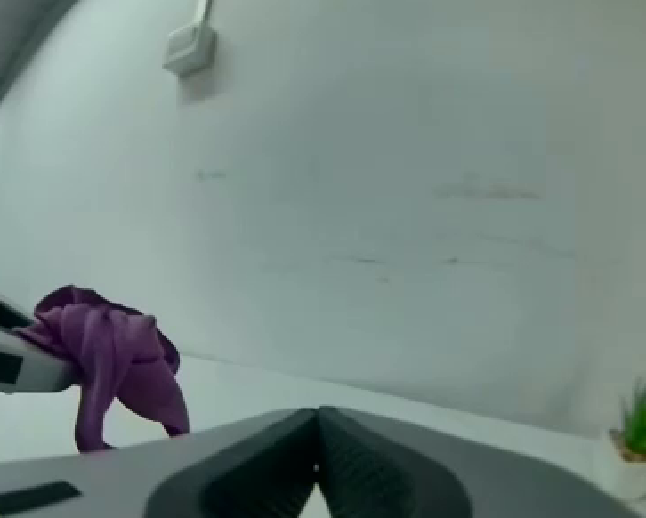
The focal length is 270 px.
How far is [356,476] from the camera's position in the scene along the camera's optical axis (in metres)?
0.072

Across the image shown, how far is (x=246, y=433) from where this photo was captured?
3.20 inches

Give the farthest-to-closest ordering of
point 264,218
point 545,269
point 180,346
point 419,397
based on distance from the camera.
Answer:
point 180,346, point 264,218, point 419,397, point 545,269

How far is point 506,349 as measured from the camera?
293mm

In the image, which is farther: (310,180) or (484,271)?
(310,180)

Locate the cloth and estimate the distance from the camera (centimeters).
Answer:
(116, 371), 14.2 centimeters

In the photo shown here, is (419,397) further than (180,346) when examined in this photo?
No

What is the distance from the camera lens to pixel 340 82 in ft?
1.153

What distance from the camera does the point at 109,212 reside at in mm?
519

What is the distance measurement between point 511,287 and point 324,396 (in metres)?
0.279

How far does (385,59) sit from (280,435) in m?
0.437

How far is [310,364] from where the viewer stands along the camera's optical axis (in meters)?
0.375

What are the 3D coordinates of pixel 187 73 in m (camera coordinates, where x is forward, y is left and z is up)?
(0.441, 0.263, 0.367)

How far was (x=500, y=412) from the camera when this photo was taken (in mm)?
291

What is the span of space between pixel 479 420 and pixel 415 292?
17.6 centimetres

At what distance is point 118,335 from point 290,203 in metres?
0.279

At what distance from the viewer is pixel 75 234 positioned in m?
0.578

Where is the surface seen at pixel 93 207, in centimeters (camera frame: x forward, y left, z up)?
(54.4, 56.9, 13.6)
